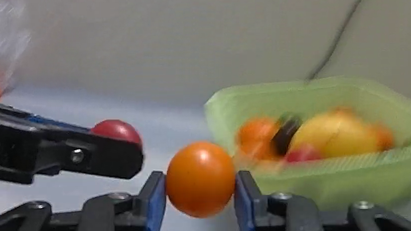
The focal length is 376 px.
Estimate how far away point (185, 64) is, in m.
0.53
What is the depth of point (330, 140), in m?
0.22
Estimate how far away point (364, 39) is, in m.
0.43
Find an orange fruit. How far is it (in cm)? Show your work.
Position in the image: (201, 179)
Opposite edges: (197, 217), (203, 141)
Apparent span = √((203 - 197)² + (217 - 141)²) = 76 px
Actual span ≈ 2.8 cm
Distance = focal length × actual span / apparent span = 376 × 2.8 / 76 = 13.9 cm
